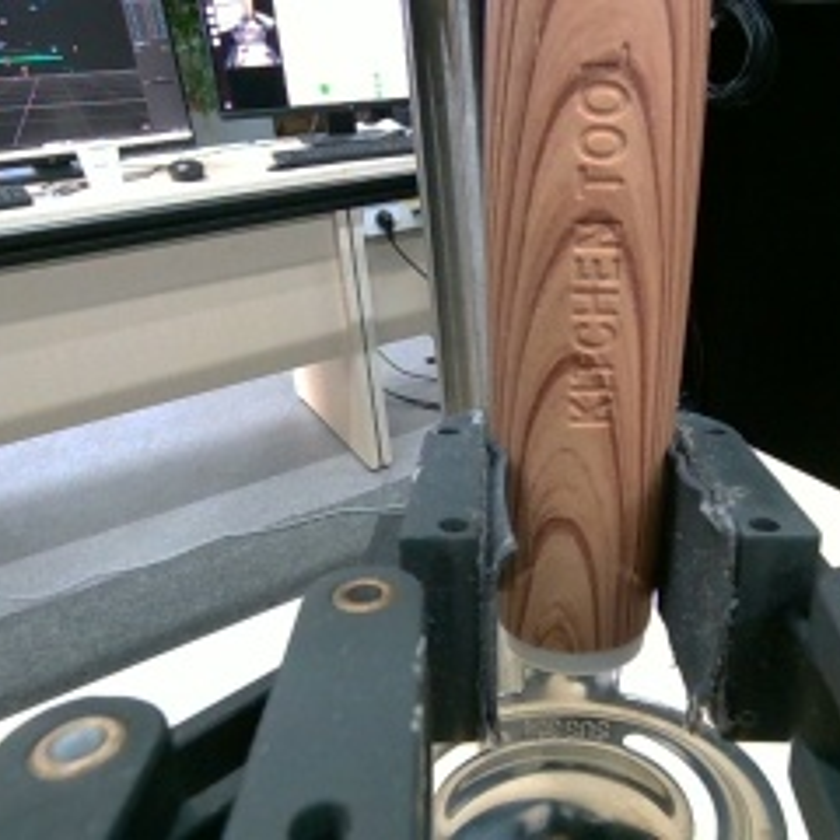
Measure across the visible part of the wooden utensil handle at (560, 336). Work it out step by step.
Real span ≈ 2.3 cm
Endpoints: (488, 336), (680, 336)
Apparent span = 680 - 488 = 192 px
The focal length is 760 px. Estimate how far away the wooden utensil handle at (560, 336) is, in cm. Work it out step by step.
Distance from the camera = focal length × real span / apparent span = 760 × 2.3 / 192 = 9.1 cm
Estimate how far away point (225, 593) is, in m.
1.307
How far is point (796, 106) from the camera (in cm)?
110.1
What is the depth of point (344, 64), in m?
1.483
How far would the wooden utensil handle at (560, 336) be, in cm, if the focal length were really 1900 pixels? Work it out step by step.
Distance from the camera = focal length × real span / apparent span = 1900 × 2.3 / 192 = 22.8 cm
